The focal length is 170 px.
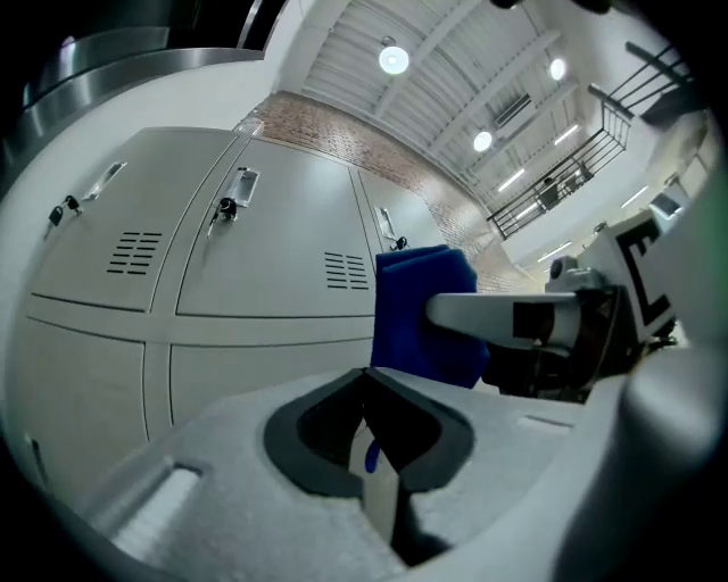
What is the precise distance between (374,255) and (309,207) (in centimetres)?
14.3

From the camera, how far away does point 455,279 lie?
12.2 cm

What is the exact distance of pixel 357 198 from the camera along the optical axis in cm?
36.3

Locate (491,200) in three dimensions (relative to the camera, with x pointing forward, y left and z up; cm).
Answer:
(444.8, -410.1, 288.1)

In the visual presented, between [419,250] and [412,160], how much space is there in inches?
134.71

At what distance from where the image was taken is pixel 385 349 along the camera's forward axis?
128 mm

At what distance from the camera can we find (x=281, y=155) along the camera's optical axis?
0.987 ft

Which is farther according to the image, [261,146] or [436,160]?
[436,160]

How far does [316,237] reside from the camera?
0.26 meters

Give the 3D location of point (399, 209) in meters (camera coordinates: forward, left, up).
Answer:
(0.442, -0.095, 0.219)

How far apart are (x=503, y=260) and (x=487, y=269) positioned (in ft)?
5.23

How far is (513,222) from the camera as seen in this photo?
375.1 cm

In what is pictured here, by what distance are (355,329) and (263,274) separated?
13.4cm

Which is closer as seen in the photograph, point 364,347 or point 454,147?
point 364,347

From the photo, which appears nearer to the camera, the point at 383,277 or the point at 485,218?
the point at 383,277

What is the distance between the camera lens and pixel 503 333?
84 millimetres

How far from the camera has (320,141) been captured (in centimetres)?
128.4
